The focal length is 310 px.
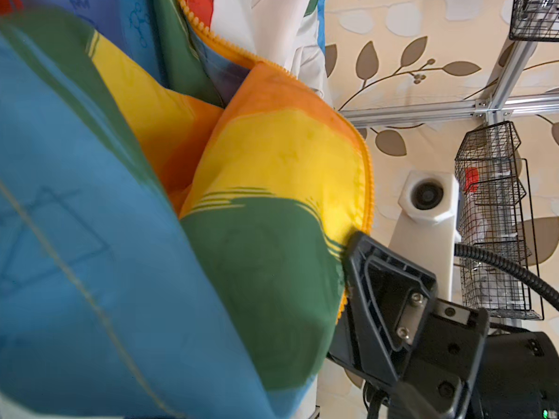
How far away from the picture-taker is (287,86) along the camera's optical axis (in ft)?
0.564

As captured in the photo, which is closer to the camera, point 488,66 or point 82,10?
point 82,10

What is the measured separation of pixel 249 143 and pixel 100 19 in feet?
0.317

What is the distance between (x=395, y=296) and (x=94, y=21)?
21.1 cm

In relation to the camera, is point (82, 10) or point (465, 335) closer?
point (82, 10)

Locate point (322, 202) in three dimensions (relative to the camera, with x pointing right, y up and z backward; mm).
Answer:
(20, 3, -145)

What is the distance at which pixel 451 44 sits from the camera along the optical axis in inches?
27.04

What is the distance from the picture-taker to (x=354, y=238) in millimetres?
158

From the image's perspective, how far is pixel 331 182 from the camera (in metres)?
0.154

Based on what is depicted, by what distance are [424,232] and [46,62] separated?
0.224 m

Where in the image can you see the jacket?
(40, 244)

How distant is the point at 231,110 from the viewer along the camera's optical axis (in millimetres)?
165

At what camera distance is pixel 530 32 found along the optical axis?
450 mm

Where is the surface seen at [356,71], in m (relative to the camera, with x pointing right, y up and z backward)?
(0.193, 0.319, -0.785)

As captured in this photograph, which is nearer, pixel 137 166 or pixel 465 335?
pixel 137 166

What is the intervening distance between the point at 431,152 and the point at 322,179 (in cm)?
81.6

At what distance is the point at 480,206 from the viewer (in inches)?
27.86

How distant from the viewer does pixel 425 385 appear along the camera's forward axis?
0.546 ft
